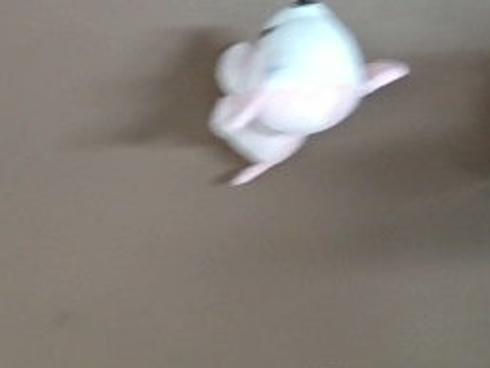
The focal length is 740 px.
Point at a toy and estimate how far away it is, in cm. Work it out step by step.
Location: (292, 82)
Edge pixels: (258, 40), (322, 130)
Span in pixels = √((322 - 258)² + (130 - 40)²) = 110 px
Real span ≈ 9.5 cm
Distance = focal length × real span / span in pixels = 740 × 9.5 / 110 = 63.9 cm
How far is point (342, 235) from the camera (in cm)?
80.0
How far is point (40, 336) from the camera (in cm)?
73.3
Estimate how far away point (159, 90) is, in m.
0.736
